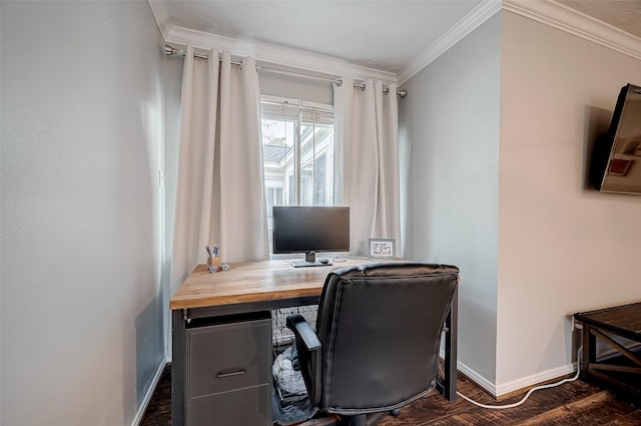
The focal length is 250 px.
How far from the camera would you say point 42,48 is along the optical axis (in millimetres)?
759

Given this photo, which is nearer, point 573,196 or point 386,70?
point 573,196

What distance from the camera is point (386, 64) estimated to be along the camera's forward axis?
2455mm

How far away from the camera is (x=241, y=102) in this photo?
2141 mm

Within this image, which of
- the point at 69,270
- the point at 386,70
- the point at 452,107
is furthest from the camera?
the point at 386,70

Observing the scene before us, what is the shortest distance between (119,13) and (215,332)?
1599 mm

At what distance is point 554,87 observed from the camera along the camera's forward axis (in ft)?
5.90

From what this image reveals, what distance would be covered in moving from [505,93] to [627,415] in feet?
6.84

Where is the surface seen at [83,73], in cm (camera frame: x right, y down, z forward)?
(-89, -53, 95)

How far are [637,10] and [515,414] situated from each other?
111 inches

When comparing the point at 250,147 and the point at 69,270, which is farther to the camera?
the point at 250,147

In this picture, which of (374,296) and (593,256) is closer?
(374,296)

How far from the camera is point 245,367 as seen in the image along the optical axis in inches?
47.7

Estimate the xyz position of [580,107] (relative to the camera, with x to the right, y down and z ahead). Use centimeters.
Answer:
(194, -78, 189)

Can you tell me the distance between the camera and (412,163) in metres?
2.51

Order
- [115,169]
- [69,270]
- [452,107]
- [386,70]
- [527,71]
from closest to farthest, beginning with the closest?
[69,270], [115,169], [527,71], [452,107], [386,70]

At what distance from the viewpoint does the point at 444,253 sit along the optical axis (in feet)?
6.86

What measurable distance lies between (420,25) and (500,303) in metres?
2.08

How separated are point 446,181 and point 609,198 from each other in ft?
4.17

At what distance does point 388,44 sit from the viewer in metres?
2.15

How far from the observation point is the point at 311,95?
245 cm

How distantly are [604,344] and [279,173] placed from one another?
10.4 ft

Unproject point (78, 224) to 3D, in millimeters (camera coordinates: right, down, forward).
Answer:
(-877, 40, 917)
